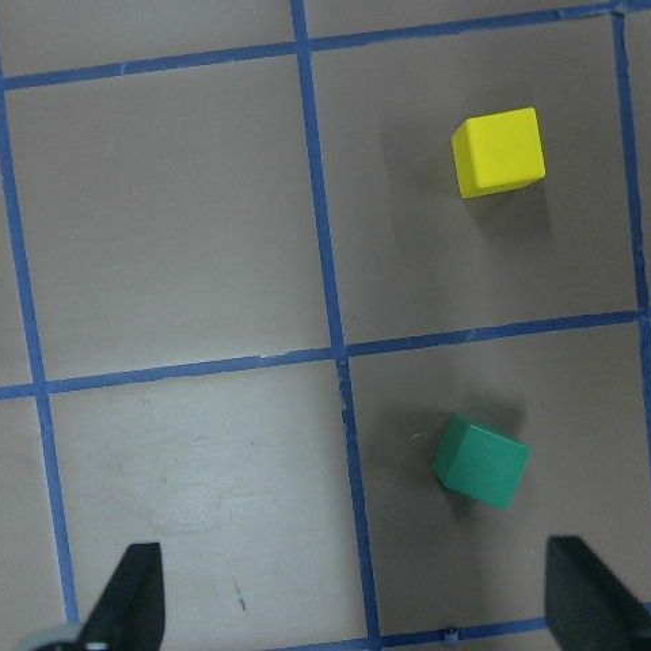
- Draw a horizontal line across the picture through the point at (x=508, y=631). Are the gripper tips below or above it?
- Above.
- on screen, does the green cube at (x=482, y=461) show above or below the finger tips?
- Above.
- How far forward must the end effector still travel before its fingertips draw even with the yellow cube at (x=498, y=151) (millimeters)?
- ~302 mm.
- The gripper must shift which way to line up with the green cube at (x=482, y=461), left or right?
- Right.
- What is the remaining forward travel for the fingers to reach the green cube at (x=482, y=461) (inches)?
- ~11.2 in.
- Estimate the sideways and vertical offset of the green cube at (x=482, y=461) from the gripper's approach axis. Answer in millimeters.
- Right 115 mm / down 71 mm.
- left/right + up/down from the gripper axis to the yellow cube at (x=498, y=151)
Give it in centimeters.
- Right 12.4 cm / up 14.9 cm.
